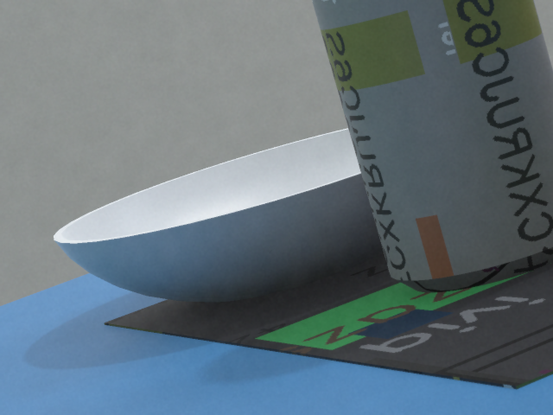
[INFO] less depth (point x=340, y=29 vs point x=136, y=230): point x=340, y=29
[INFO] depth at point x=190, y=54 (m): 3.523
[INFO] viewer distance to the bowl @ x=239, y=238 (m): 0.668
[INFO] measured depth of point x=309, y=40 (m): 3.520
